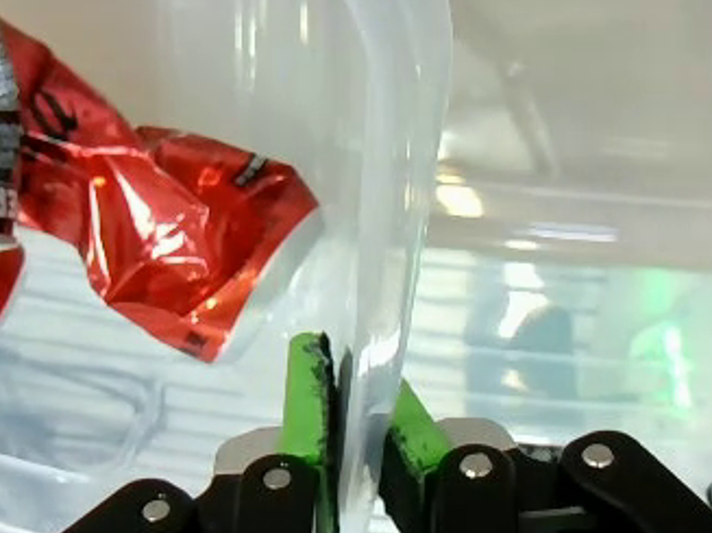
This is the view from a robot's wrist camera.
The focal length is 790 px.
Looking at this photo, what's the depth of the point at (471,107), in m? -> 0.316
Tell me if the point at (144,103) is nearer to the camera than 0.22m. -> no
So how far away from us is the point at (508,242) in this picture, in m? -> 0.354
In the actual world, the point at (170,72) is how far from the point at (144,103), in m? -> 0.019
What's the straight distance from the point at (508,242) over to the point at (53,214), in m? -> 0.224
In this image, which is closer: the point at (53,214) or the point at (170,72)? -> point at (53,214)
What's the camera's distance to the point at (634,59), in m? -> 0.296
Guess how far the point at (144,53) is from the lens. I need it in m. -> 0.303
